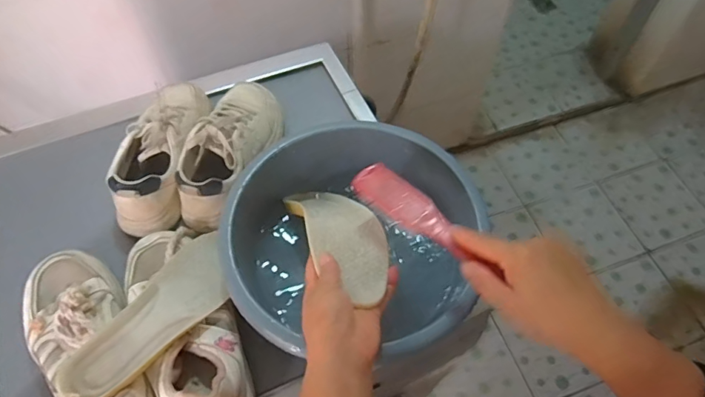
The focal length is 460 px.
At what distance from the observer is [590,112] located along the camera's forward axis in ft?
6.067

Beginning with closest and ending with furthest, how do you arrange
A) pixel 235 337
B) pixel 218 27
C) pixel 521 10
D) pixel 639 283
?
pixel 235 337
pixel 218 27
pixel 639 283
pixel 521 10

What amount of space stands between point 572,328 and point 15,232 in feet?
2.329

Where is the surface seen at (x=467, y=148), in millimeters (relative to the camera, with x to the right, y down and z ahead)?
(462, -200, 1847)

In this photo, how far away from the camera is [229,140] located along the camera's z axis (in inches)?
23.85

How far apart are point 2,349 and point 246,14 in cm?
78.0

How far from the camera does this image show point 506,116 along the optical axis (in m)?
1.873

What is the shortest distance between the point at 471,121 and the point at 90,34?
1.229 metres

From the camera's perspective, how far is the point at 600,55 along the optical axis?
2.054m

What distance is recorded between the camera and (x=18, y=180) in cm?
69.9

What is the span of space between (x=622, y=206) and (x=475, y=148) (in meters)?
0.569

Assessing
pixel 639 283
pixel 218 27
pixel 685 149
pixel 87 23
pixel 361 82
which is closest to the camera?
pixel 87 23

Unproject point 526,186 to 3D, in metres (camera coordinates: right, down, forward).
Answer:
(0.663, -0.046, 1.751)

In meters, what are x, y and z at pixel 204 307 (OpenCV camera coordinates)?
(-0.160, 0.118, 0.504)

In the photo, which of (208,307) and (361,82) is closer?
(208,307)

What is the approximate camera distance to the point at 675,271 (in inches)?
59.68

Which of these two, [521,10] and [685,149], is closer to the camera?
[685,149]

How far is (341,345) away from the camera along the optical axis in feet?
1.289

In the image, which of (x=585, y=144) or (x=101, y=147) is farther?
(x=585, y=144)

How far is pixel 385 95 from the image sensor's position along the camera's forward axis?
1.281m

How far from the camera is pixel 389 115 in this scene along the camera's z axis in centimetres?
132.0

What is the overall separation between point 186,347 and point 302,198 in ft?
0.744

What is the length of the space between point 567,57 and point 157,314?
2.144 meters
